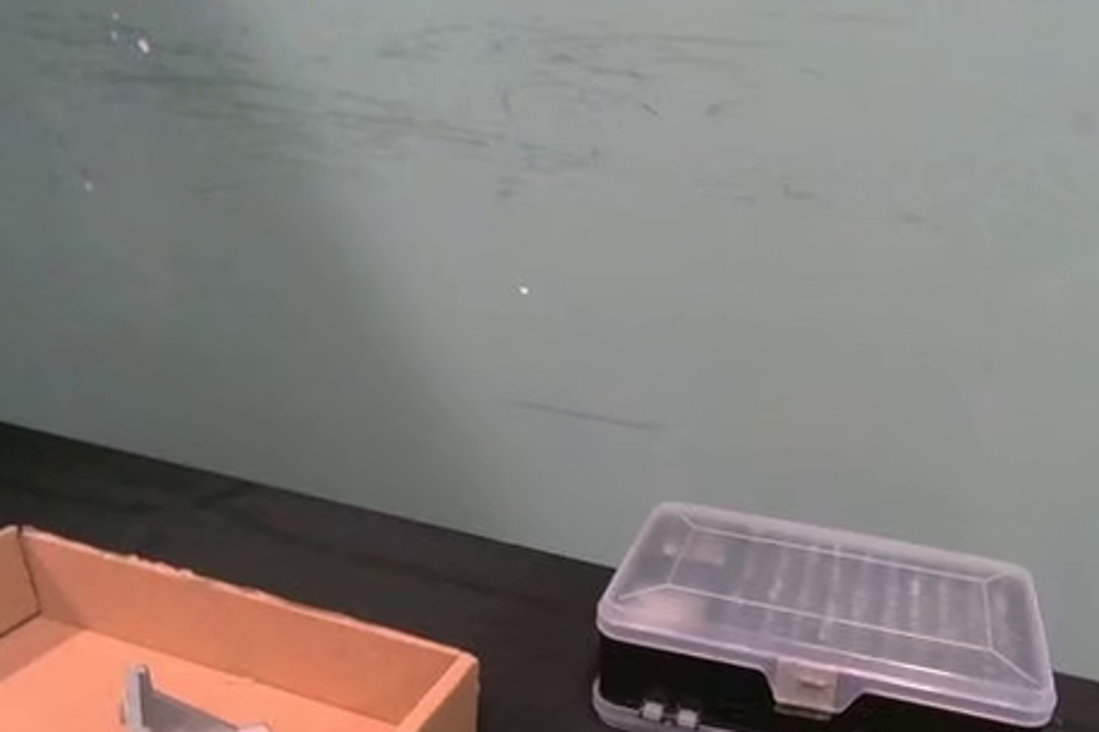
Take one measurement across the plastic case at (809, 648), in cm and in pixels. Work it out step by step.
Actual span ≈ 15.2 cm
Edge pixels: (599, 605), (1054, 698)
Span in the image = √((1054 - 599)² + (698 - 605)²) = 464 px
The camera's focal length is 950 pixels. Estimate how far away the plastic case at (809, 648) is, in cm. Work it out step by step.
Depth = focal length · actual span / span in the image = 950 · 15.2 / 464 = 31.1 cm
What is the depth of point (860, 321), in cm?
61.7
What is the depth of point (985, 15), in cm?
52.0
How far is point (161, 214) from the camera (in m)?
0.766
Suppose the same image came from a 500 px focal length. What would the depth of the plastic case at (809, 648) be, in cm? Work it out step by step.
Depth = focal length · actual span / span in the image = 500 · 15.2 / 464 = 16.4 cm
